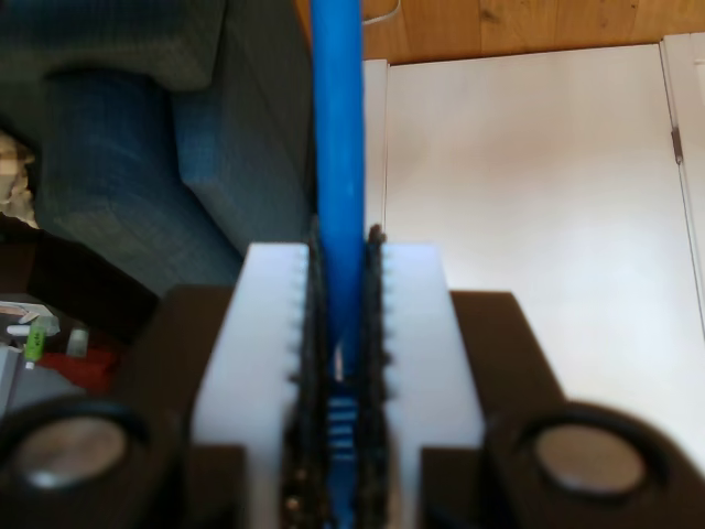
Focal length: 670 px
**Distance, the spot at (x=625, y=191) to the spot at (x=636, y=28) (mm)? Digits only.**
449

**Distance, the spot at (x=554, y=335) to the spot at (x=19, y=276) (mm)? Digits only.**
1655

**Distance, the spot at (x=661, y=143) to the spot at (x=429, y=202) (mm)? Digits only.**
580

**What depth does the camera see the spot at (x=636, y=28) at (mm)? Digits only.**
1735

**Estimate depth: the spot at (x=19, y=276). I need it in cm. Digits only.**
215.4

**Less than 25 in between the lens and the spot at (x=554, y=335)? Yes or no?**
no

